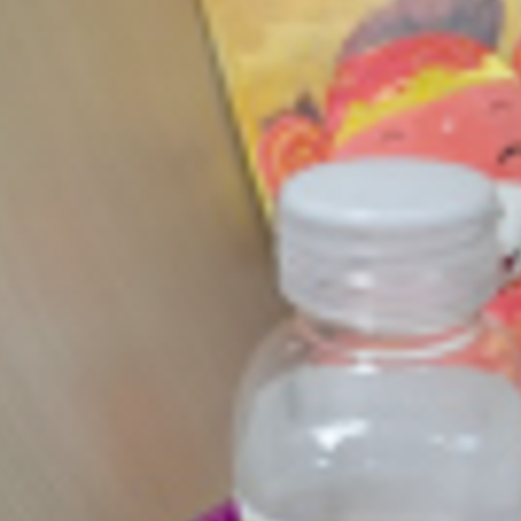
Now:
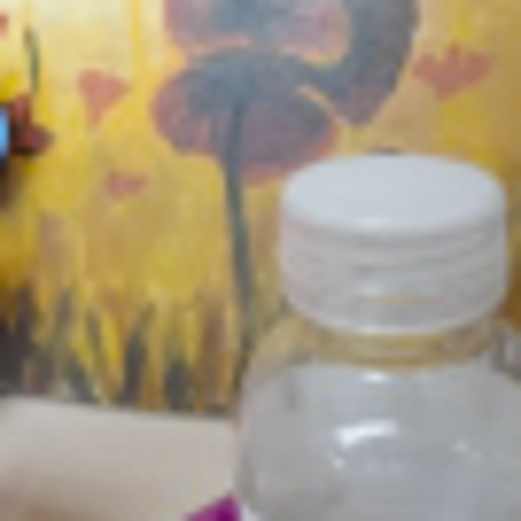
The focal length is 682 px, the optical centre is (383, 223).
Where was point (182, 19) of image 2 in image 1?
out of view
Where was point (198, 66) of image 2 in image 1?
out of view
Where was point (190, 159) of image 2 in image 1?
out of view
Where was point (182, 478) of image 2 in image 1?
out of view
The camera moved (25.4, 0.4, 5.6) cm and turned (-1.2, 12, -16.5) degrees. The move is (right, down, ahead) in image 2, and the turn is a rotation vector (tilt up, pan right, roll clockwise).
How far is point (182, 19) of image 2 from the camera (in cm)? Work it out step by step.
In image 1: out of view, so can't triangulate
Estimated depth ≈ 30.5 cm
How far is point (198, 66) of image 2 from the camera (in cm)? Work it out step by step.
In image 1: out of view, so can't triangulate
Estimated depth ≈ 30.8 cm
